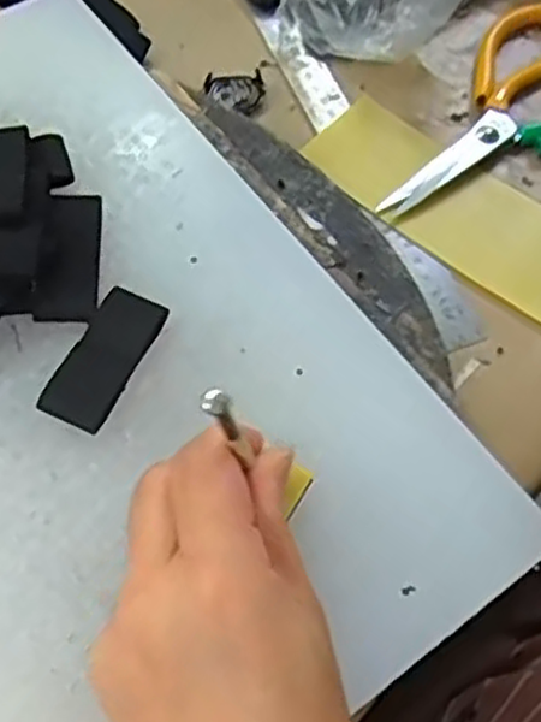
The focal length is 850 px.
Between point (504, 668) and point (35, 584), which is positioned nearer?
point (35, 584)

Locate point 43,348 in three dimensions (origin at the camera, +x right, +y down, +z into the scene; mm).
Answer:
(-90, -5, 335)

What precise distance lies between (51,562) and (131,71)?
0.806 ft

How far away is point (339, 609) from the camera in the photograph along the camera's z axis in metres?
0.299

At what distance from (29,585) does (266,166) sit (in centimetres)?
23.2

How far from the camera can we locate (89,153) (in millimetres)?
389

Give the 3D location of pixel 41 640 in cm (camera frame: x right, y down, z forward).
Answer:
(-7.8, 9.5, 28.5)

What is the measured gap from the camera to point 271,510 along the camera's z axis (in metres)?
0.262

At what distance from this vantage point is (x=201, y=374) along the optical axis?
0.338 m

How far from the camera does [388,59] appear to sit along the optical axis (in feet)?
1.537

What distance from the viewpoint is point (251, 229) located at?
373 millimetres

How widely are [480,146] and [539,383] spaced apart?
136mm

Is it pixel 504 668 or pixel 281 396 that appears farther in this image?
pixel 504 668

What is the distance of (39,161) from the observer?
0.364 metres

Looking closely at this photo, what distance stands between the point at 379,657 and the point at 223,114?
27.3cm

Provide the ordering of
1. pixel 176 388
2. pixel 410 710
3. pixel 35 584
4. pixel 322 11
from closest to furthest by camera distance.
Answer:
pixel 35 584, pixel 176 388, pixel 410 710, pixel 322 11

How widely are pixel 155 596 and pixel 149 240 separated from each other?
0.182 m

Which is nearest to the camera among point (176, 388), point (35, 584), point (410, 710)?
point (35, 584)

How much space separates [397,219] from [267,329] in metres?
0.115

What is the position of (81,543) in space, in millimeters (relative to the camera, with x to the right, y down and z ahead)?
(-68, 65, 302)

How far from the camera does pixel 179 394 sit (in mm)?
332

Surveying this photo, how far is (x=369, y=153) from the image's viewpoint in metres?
0.459

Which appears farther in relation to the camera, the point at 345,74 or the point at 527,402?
the point at 345,74
